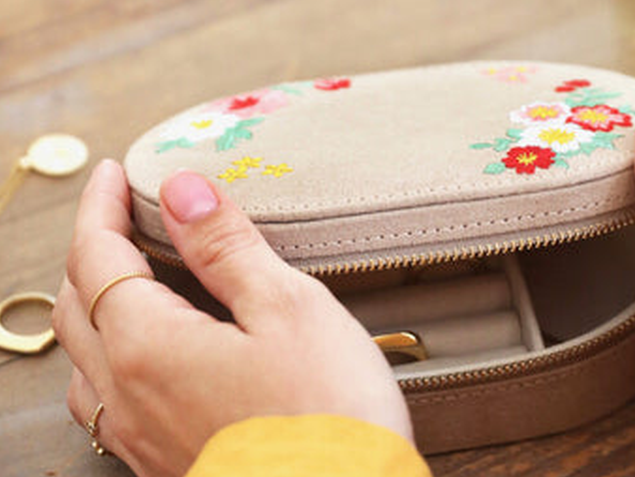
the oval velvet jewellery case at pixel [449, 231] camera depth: 66 centimetres
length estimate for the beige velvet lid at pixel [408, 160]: 15 centimetres
